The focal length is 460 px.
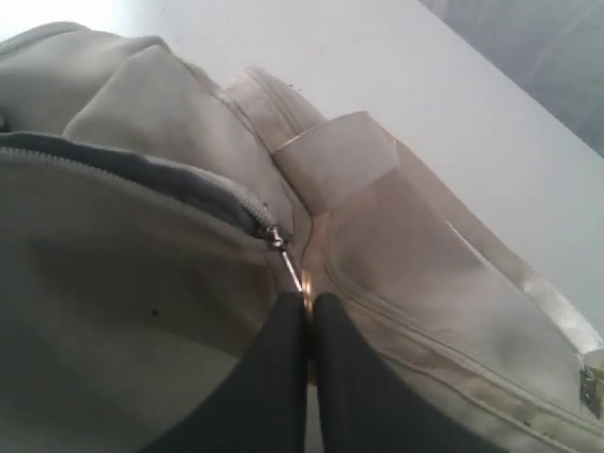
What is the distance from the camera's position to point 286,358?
0.086m

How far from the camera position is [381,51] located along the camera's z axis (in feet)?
1.786

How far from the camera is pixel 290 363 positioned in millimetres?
84

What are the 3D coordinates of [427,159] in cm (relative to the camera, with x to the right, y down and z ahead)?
(12.3, -4.6, 45.4)

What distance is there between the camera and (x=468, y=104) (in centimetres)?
49.7

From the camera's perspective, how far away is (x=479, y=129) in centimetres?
47.6

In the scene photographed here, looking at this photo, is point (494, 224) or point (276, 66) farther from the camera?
point (276, 66)

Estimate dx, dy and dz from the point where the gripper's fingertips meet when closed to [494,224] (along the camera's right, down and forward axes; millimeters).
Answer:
(168, -18, 293)

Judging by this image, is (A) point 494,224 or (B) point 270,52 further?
(B) point 270,52

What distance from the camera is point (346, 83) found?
1.684 ft

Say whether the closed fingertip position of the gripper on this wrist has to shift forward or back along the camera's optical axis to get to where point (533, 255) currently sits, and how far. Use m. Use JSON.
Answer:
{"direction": "forward", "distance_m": 0.276}

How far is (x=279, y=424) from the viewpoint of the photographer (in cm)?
6.5

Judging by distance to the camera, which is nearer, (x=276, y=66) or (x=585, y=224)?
(x=585, y=224)

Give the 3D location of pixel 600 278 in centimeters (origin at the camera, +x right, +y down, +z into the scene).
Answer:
(24.5, 5.9, 38.5)

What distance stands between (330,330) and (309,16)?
55.2 cm

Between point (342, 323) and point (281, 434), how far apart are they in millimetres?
39

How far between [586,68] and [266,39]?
358mm

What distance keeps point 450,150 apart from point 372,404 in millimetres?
422

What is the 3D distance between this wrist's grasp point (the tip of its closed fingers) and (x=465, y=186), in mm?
354

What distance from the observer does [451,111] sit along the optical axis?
490 millimetres

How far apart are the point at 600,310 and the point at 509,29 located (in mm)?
375

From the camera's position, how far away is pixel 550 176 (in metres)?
0.442

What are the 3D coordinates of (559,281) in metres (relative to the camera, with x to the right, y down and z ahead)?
(0.210, 0.061, 0.382)

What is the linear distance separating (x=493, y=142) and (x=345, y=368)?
43.6 cm
